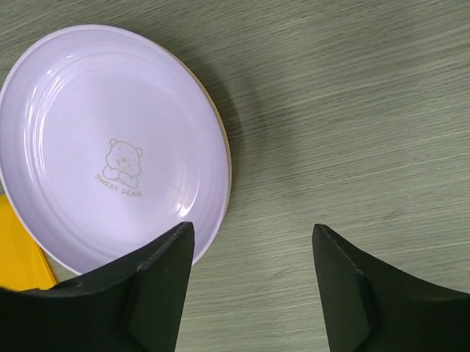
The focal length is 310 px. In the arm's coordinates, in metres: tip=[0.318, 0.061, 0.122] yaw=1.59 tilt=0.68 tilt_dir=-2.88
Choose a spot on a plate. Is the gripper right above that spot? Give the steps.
Plate: pixel (114, 151)
Where the gripper would land: (279, 185)
Offset right in the picture ≈ -0.131 m
Offset up in the picture ≈ 0.027 m
Picture right, in the arm's axes = (cos(yaw), sin(yaw)) = (cos(1.59), sin(1.59)) = (-0.019, 1.000)
Picture up, in the arm's axes = (-sin(yaw), cos(yaw)) = (-1.000, -0.019)
Move = offset right × picture right + offset up × picture up = -0.131 × (-0.019, 1.000) + 0.027 × (-1.000, -0.019) = (-0.025, -0.132) m
Goal = tip + move = (0.318, 0.061) + (-0.025, -0.132) = (0.293, -0.071) m
Length of the move = √((-0.025)² + (-0.132)²) = 0.134 m
Lined up (within 0.02 m)? 0.134 ≥ 0.02, so no
